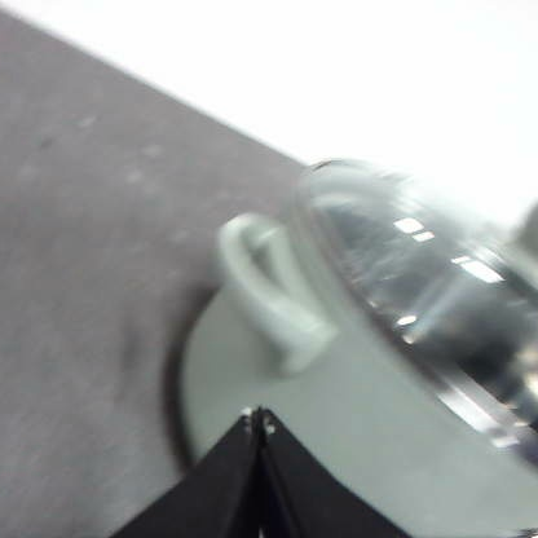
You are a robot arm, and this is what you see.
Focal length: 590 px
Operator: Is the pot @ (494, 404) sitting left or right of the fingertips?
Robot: right
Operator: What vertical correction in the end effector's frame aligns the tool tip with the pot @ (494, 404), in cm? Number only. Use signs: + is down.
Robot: 3.0
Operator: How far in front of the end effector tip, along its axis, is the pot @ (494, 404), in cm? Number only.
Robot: 6.6
